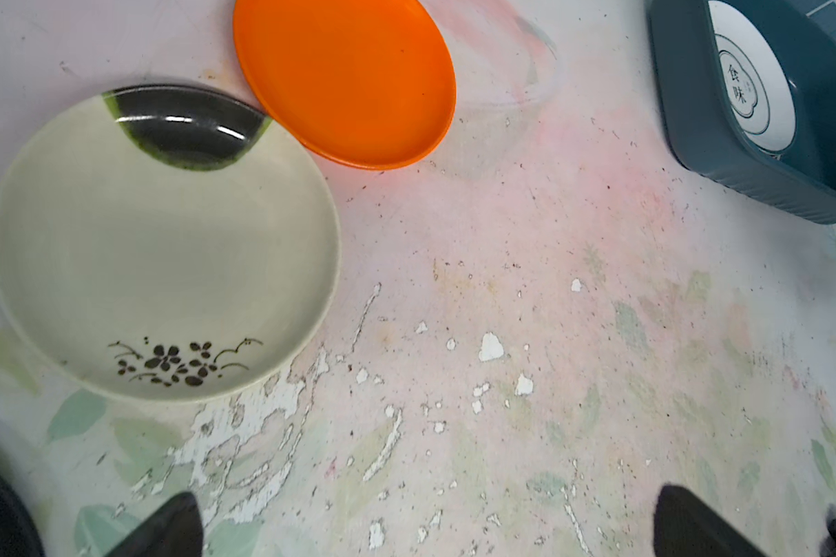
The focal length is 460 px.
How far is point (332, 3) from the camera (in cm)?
31.2
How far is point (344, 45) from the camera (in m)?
0.314
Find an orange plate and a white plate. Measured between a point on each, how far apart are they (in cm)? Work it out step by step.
Orange plate: at (341, 46), depth ≈ 31.3 cm
White plate: at (162, 244), depth ≈ 23.5 cm
Offset across the image ≈ 14.5 cm
Depth offset = 31.3 - 23.5 = 7.8 cm
Distance = √(offset across the image² + depth offset²) = √(14.5² + 7.8²) = 16.5 cm
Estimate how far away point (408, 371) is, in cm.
28.2
